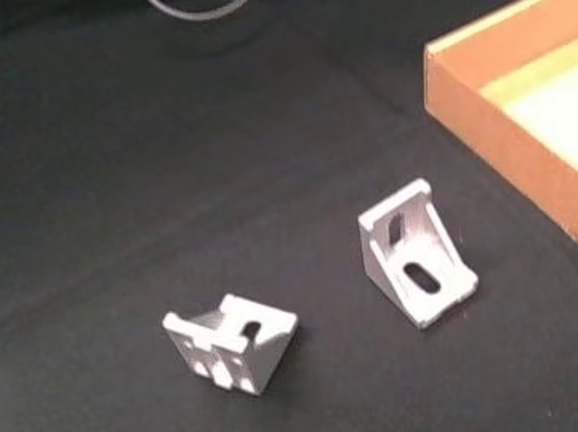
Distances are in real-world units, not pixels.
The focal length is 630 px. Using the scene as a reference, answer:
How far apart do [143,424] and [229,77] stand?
8.95 inches

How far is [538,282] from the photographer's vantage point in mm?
277

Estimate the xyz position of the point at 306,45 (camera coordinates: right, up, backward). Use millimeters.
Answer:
(12, 109, -416)

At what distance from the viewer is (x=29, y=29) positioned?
47.2cm

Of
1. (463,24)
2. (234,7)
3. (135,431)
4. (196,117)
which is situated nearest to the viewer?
(135,431)

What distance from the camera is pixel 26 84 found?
43.0 cm

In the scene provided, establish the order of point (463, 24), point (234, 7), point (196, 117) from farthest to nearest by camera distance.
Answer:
point (234, 7), point (463, 24), point (196, 117)

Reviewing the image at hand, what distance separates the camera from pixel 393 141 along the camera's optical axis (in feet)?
1.142

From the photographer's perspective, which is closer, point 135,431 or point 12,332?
point 135,431

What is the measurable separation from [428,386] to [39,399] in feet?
0.553

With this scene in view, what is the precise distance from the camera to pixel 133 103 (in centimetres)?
40.1

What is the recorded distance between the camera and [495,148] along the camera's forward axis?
1.034 ft

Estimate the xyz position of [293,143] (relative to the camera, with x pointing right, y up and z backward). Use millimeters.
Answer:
(3, 40, -358)

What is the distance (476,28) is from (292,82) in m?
0.112

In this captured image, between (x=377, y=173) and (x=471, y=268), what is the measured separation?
0.076 m

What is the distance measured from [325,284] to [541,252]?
0.102m

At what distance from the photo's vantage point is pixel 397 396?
251mm

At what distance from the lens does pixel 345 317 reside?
27.9 centimetres

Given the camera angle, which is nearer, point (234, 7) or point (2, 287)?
point (2, 287)

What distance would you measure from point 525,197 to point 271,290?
0.134m

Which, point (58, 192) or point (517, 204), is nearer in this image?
point (517, 204)

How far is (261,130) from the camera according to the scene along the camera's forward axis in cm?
36.9

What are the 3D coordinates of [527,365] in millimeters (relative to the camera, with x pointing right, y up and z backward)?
(99, -62, -252)
